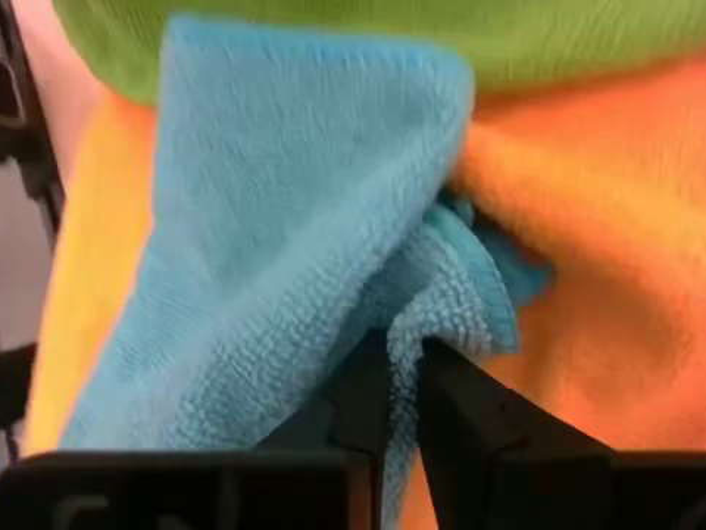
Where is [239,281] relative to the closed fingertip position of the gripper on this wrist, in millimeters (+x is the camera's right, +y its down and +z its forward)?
(-39, -15, 6)

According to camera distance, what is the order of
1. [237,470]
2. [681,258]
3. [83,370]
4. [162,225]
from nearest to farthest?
[237,470] < [681,258] < [162,225] < [83,370]

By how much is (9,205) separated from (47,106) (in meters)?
2.06

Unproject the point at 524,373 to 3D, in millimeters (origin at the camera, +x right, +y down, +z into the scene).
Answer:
(38, 24, 106)

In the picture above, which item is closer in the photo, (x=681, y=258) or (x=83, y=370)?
(x=681, y=258)

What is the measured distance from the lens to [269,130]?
10.8 cm

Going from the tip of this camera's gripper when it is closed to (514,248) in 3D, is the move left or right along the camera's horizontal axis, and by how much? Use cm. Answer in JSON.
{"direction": "right", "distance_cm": 2.2}

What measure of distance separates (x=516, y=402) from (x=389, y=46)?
70 millimetres

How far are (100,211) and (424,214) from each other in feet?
0.49

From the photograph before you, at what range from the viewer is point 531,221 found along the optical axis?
0.313 ft

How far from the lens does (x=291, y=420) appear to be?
6.6 cm

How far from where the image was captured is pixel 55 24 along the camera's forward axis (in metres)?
0.24

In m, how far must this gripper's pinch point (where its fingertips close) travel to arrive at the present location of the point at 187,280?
0.06

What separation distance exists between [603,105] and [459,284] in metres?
0.06

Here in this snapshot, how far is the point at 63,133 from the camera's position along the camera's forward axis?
22.4 centimetres

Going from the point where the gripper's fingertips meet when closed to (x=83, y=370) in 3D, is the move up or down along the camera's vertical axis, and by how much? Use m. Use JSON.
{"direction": "down", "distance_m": 0.022}

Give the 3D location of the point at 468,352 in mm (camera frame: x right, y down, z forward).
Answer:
(22, 17, 92)

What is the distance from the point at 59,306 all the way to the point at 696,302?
0.21 meters

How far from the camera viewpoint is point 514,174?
0.315ft

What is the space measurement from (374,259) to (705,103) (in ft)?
0.24

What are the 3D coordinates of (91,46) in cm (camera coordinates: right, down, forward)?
(-9.4, -7.9, 17.3)

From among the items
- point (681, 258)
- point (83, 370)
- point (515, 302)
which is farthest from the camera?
point (83, 370)

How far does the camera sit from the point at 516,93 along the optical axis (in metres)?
0.11

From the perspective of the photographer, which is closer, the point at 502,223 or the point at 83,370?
the point at 502,223

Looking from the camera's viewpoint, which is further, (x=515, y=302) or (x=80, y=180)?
(x=80, y=180)

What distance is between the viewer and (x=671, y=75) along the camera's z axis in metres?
0.10

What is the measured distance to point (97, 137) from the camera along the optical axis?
0.19m
